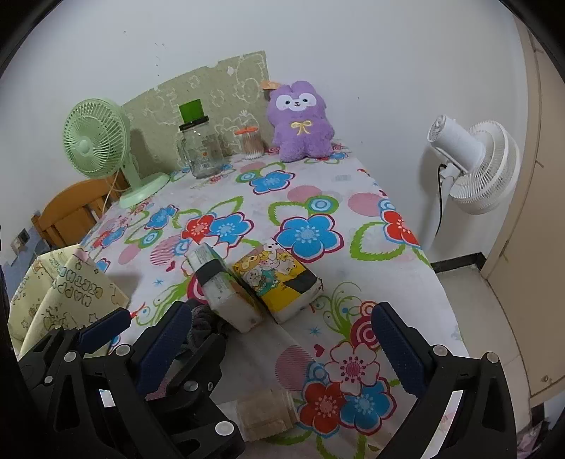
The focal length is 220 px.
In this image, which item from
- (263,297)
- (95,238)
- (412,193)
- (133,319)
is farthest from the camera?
(412,193)

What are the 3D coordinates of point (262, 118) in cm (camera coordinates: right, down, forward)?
(-5.1, -33.5, 52.1)

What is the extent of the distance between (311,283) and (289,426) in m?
0.11

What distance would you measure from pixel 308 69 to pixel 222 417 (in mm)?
635

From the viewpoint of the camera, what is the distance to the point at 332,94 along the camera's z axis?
46.9 cm

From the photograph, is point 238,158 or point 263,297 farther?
point 238,158

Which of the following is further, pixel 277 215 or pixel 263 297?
pixel 277 215

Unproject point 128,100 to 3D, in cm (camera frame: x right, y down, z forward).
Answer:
(-46.9, -43.6, 43.8)

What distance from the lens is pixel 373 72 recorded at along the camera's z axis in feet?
1.36

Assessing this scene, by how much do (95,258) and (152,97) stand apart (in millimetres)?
475

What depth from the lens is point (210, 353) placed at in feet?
0.33

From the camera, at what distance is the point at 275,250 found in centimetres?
20.6

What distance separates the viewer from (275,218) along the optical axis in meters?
0.29

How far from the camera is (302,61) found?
413 mm

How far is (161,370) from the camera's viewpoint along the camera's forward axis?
0.236ft

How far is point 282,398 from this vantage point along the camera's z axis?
0.12 m

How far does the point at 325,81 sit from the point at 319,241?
472 millimetres

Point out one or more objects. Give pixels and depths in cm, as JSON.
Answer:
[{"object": "yellow cartoon-printed tissue pack", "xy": [279, 282], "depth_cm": 17.5}, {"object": "rolled white cloth", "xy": [265, 413], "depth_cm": 10.9}]
